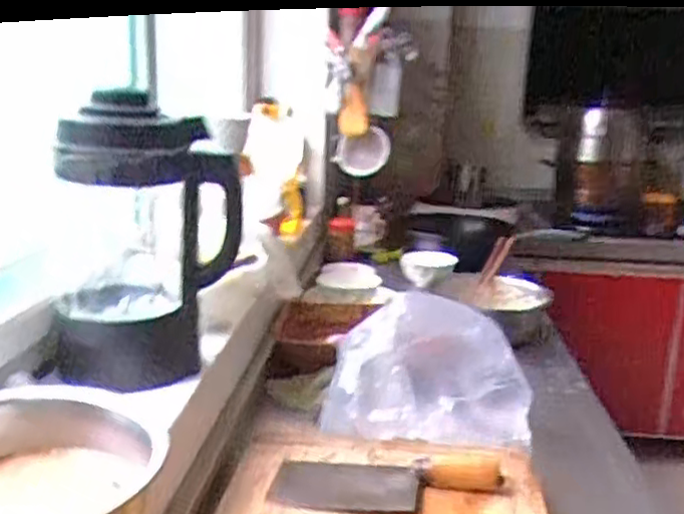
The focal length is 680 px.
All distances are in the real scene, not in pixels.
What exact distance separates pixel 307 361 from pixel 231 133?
0.368m

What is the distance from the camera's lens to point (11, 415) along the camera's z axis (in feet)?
1.704

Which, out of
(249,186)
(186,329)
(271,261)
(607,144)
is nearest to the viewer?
(186,329)

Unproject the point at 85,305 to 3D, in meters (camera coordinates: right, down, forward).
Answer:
(-0.267, 0.051, 0.713)

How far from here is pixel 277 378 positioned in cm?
98.7

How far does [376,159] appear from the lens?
1.737 m

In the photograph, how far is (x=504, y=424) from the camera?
3.041ft

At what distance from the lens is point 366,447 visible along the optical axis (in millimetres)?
818

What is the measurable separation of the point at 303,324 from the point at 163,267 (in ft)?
1.590

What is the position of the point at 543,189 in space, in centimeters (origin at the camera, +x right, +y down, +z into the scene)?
(73.6, -24.8, 250.2)

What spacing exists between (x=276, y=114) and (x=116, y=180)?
0.805 meters

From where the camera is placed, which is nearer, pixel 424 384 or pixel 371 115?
pixel 424 384

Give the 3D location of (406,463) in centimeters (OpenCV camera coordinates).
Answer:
(7.2, 22.9, 75.9)

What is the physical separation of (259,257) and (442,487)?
40.3 centimetres

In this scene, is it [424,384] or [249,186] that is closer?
[424,384]

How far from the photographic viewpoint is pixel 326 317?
1223 millimetres

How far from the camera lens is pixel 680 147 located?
97.14 inches

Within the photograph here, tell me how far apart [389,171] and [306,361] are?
95.4 centimetres

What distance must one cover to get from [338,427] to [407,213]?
1182 mm

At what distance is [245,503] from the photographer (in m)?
0.688

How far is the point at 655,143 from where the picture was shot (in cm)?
244.9

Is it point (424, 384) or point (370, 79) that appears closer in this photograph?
point (424, 384)

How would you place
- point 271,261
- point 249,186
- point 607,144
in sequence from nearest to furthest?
1. point 271,261
2. point 249,186
3. point 607,144
